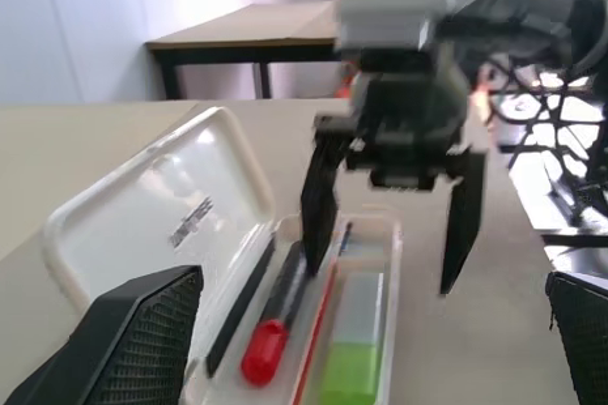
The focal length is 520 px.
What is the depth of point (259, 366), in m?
0.236
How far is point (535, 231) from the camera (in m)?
0.365
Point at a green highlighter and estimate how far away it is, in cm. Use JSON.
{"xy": [351, 370], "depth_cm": 22.2}
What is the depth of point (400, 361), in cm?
24.6
